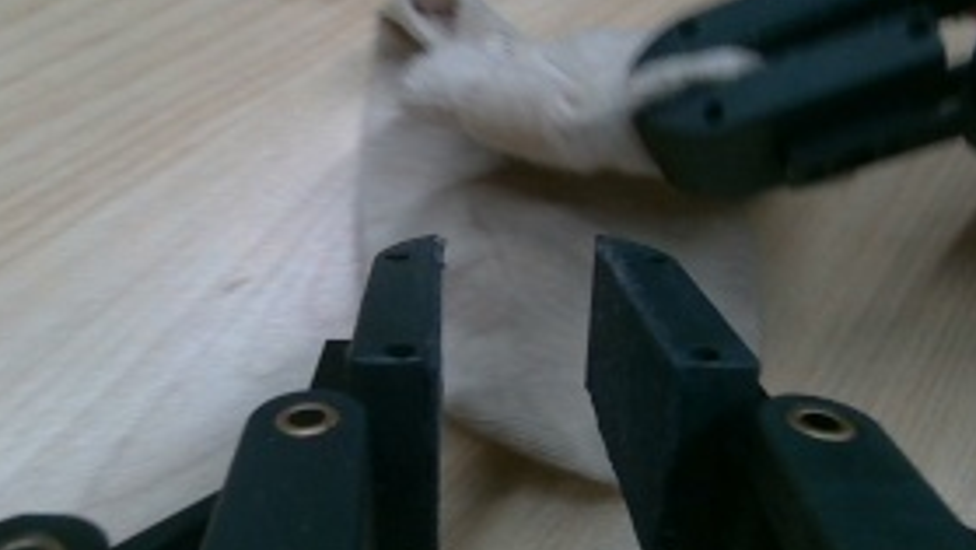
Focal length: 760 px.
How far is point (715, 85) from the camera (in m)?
0.109
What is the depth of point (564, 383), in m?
0.120
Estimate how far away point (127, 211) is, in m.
0.145
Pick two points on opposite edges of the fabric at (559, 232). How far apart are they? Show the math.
Actual size: about 6.8 cm
Edges: (559, 43), (559, 464)
Size in the image = 464 - 43 = 421 px
